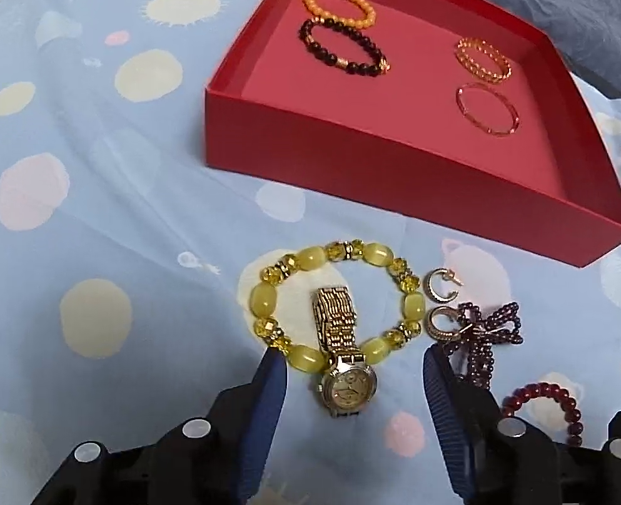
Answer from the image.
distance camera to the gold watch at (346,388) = 14.4 centimetres.
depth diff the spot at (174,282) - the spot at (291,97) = -6.2 centimetres.
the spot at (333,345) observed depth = 15.1 centimetres.
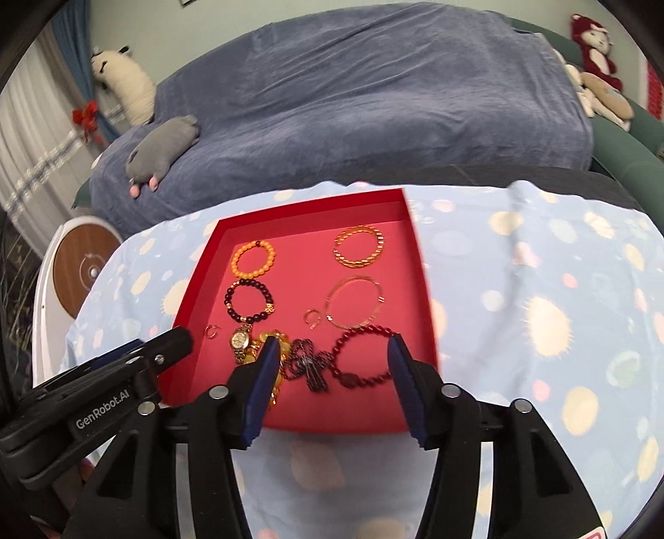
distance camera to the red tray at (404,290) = 24.4 centimetres.
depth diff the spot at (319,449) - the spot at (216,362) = -7.0 centimetres.
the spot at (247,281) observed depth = 29.4 centimetres.
